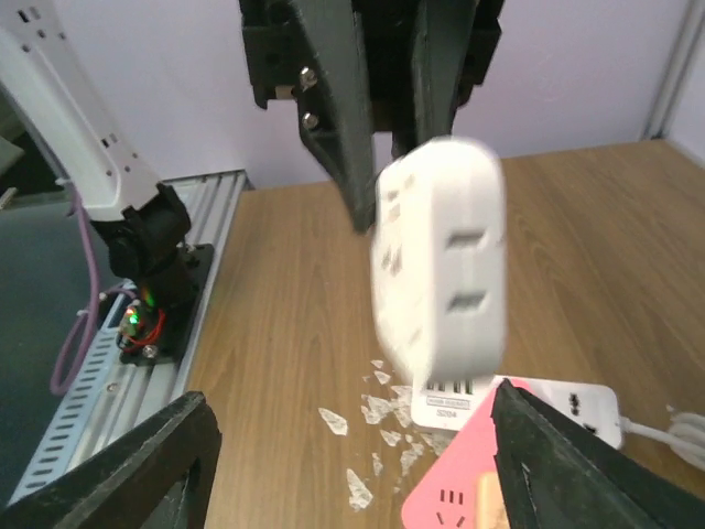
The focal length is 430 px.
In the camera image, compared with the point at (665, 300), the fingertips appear lower.
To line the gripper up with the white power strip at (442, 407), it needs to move 7.2 centimetres right.
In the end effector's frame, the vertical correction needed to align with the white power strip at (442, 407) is 18.7 centimetres down.
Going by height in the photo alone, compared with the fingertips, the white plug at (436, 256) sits higher.
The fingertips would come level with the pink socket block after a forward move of 12.2 centimetres.
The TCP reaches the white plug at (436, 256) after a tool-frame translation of 1.7 centimetres right, 3.4 centimetres up and 1.0 centimetres forward.
